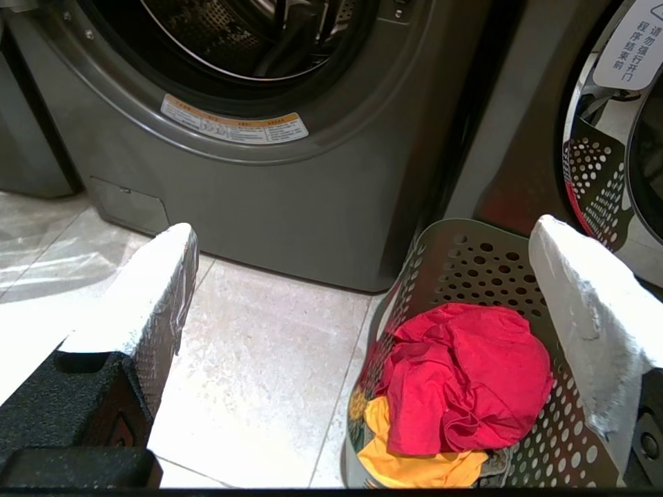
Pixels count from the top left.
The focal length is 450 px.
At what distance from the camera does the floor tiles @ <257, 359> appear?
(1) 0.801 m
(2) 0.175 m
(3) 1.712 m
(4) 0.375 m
(1) 0.801 m

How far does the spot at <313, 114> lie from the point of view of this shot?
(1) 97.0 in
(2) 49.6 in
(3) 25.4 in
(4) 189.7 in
(3) 25.4 in

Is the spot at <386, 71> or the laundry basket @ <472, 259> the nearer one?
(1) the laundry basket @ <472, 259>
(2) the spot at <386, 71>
(2) the spot at <386, 71>

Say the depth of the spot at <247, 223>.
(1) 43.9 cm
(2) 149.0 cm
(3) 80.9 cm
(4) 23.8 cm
(3) 80.9 cm

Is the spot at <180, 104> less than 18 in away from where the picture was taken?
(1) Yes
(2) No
(2) No

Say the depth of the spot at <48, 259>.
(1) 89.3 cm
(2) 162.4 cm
(1) 89.3 cm

